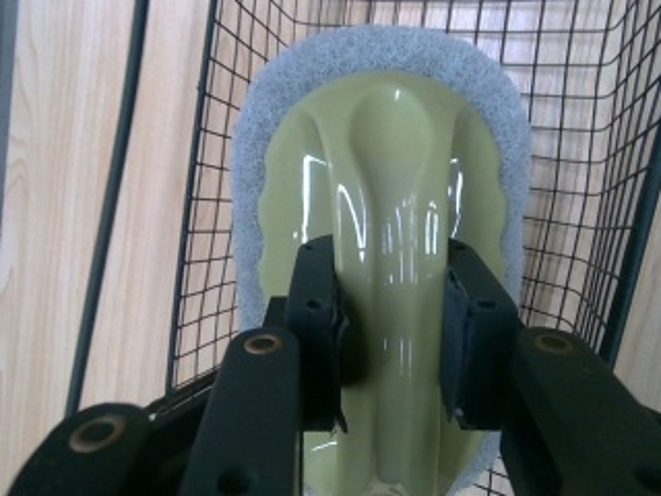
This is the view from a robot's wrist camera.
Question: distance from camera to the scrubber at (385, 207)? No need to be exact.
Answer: 9 centimetres

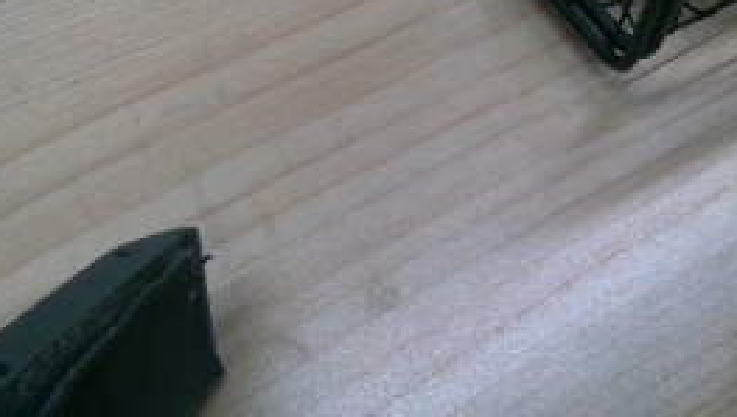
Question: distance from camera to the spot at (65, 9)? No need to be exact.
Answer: 14 centimetres

